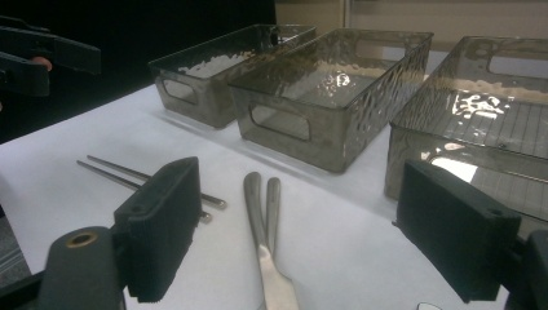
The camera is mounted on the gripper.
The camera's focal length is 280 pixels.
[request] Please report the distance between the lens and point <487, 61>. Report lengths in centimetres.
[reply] The camera is 36.7cm from point <487, 61>.
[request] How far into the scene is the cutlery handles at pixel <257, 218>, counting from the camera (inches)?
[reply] 9.7in from the camera.
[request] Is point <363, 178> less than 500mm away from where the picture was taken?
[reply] yes
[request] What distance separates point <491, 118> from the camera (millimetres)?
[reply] The camera is 339mm from point <491, 118>.
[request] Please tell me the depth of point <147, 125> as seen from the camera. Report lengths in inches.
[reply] I'd estimate 17.1in.
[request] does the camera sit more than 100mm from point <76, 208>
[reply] yes
